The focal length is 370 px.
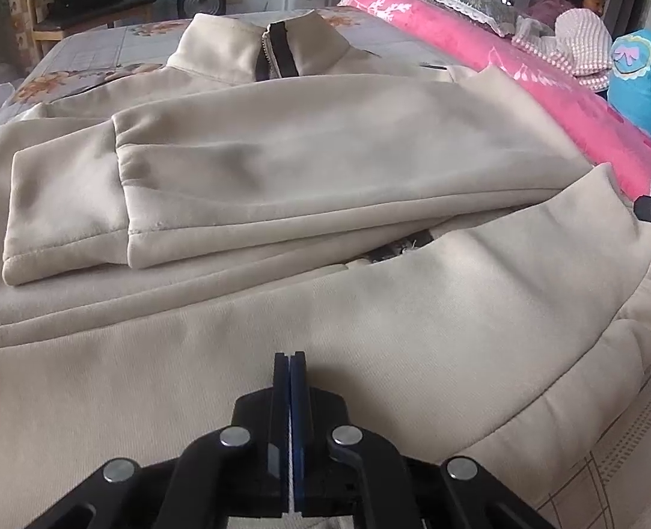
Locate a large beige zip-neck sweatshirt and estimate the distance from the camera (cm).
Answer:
(284, 203), 16.6 cm

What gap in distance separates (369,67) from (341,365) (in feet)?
1.052

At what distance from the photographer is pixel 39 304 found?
0.116 m

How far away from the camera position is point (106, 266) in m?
0.140

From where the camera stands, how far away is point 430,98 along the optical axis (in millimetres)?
275

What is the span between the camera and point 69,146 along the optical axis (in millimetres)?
173

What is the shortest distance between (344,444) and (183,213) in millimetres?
117

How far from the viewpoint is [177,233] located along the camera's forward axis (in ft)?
0.474

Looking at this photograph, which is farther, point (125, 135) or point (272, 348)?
point (125, 135)

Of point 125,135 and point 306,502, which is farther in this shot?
point 125,135

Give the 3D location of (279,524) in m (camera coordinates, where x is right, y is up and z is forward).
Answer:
(-0.012, -0.080, 0.092)

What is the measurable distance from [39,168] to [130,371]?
14.1cm

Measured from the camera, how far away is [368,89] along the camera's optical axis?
270 millimetres

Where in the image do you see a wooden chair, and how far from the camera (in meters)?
(65, 21), 0.812 meters

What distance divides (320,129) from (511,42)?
0.651 meters

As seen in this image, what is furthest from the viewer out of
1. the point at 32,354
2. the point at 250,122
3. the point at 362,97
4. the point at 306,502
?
the point at 362,97

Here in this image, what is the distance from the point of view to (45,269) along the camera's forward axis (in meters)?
0.125

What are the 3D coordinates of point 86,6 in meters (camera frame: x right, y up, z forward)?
(-0.824, 0.955, 0.876)

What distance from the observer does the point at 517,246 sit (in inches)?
7.16
